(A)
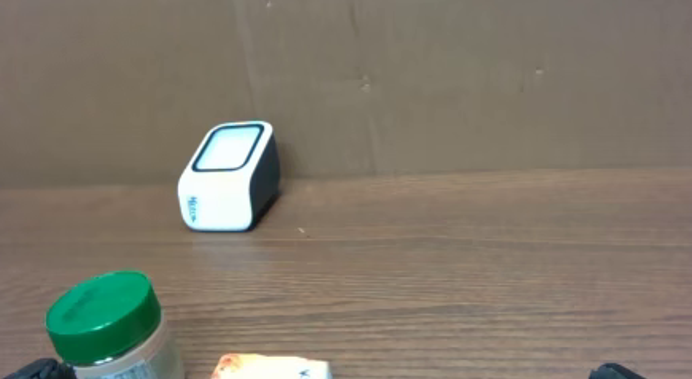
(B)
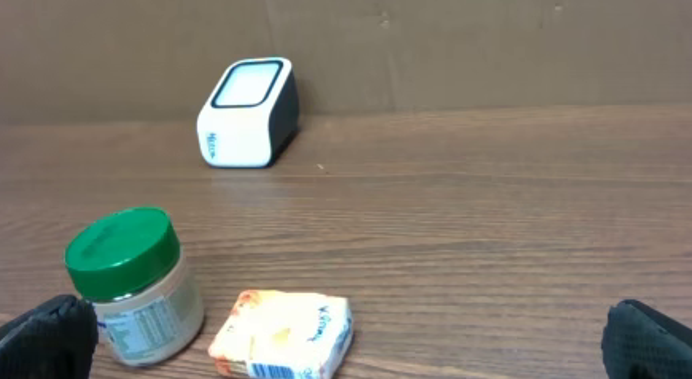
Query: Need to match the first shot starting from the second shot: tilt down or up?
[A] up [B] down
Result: A
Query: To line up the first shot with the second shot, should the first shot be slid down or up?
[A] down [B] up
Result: B
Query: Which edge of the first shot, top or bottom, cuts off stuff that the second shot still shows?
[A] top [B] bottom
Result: B
